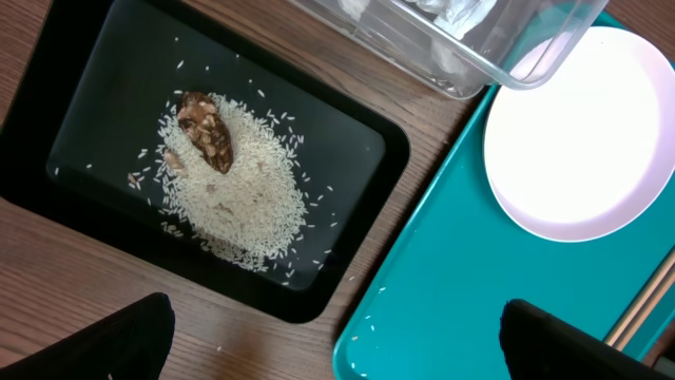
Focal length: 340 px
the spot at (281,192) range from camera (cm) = 29.8
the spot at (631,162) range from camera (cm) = 32.1
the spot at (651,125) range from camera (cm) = 31.2
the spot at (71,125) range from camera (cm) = 27.4
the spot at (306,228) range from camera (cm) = 30.9
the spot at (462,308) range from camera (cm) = 34.3
